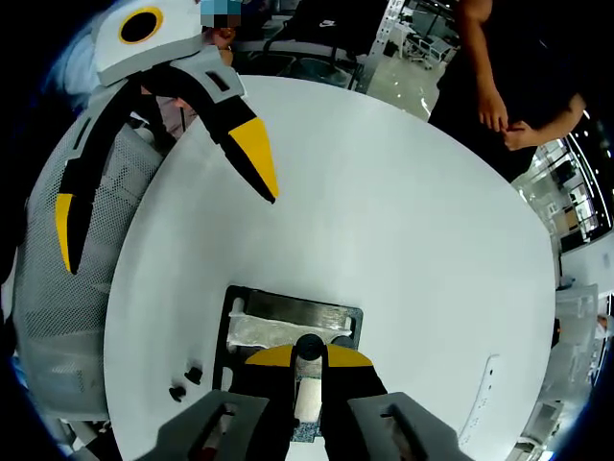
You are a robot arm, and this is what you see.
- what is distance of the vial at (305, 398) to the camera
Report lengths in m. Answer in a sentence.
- Looking through the camera, the vial at (305, 398) is about 0.142 m away.
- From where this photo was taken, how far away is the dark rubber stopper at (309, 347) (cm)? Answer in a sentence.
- Seen from the camera, the dark rubber stopper at (309, 347) lies at a depth of 11.8 cm.
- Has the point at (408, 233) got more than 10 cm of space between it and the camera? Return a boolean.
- True
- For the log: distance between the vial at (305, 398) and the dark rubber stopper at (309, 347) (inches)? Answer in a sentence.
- distance from the vial at (305, 398) to the dark rubber stopper at (309, 347) is roughly 3.0 in
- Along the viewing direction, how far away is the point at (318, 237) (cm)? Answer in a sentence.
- The point at (318, 237) lies at roughly 21.7 cm from the camera.
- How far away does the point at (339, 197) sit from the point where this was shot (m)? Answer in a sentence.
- Looking through the camera, the point at (339, 197) is about 0.235 m away.
